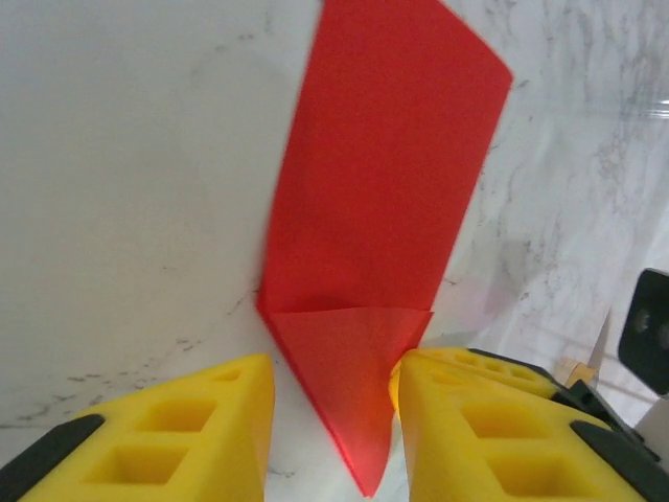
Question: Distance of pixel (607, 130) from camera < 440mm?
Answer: Yes.

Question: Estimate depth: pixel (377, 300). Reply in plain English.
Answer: In camera coordinates, pixel (377, 300) has a depth of 150mm.

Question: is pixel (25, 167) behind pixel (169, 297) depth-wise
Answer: No.

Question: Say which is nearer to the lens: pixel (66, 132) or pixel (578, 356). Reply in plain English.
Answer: Of pixel (66, 132) and pixel (578, 356), nearest the camera position is pixel (66, 132).

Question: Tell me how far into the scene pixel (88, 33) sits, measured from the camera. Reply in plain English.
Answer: In camera coordinates, pixel (88, 33) has a depth of 68mm.

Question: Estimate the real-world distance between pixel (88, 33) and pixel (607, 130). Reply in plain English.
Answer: Going straight from pixel (88, 33) to pixel (607, 130) covers 364mm.

